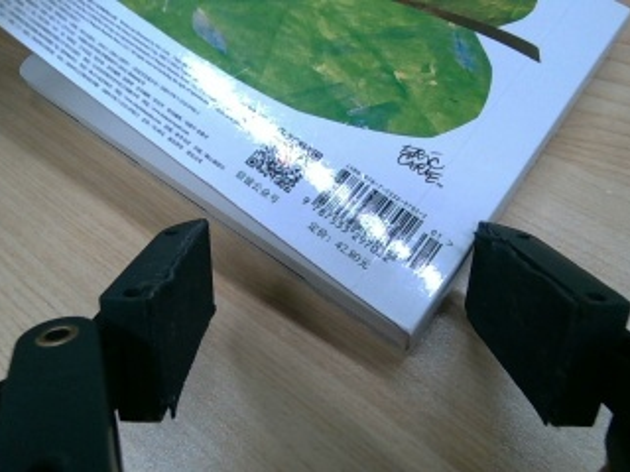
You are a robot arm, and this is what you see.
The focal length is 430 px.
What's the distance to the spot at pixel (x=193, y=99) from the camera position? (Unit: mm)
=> 119
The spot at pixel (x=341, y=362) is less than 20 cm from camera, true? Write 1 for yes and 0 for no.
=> 1
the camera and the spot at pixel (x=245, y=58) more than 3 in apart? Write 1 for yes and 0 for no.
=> 1
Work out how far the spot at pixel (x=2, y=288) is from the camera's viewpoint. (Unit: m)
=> 0.126
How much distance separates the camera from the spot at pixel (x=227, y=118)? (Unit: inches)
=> 4.6
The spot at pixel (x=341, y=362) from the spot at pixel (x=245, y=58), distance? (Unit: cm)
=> 9.0
